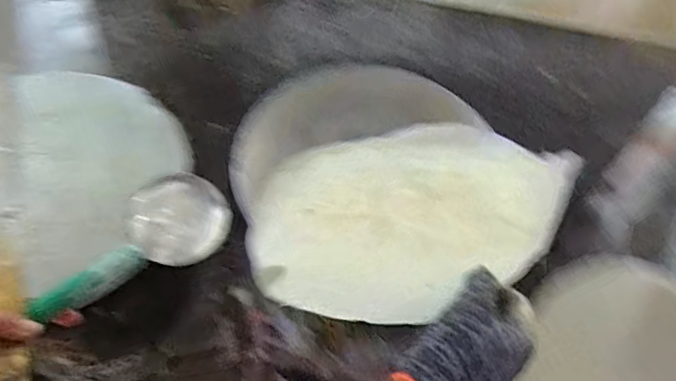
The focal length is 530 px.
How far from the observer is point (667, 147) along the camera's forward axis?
1.132 metres

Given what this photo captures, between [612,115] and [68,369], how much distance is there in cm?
112.2

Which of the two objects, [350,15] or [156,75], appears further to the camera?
[156,75]

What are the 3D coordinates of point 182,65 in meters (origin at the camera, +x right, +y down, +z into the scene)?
(-0.335, -0.268, 1.132)

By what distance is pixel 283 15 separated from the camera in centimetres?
101.8

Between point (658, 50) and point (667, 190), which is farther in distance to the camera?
point (667, 190)

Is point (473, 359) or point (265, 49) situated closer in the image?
point (473, 359)

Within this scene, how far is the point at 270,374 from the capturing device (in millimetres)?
1377

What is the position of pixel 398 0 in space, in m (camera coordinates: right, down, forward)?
(0.110, -0.346, 0.955)

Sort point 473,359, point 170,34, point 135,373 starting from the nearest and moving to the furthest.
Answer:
point 473,359, point 135,373, point 170,34

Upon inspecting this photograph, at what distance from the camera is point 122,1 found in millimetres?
1035

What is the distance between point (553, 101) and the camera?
1.098 m

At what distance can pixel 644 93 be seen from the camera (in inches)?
42.14

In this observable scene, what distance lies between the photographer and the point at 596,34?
100.8cm

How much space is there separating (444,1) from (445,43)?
8.6 cm

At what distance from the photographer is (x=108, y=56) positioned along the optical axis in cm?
112.8

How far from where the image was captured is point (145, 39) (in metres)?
1.086

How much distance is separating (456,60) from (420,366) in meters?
0.777

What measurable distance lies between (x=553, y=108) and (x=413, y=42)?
1.117 feet

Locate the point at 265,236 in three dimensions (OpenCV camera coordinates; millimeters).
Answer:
(-85, 53, 625)

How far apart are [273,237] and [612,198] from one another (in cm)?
96.8

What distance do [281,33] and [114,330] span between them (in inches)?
24.41

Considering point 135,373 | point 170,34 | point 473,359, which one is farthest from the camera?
point 170,34
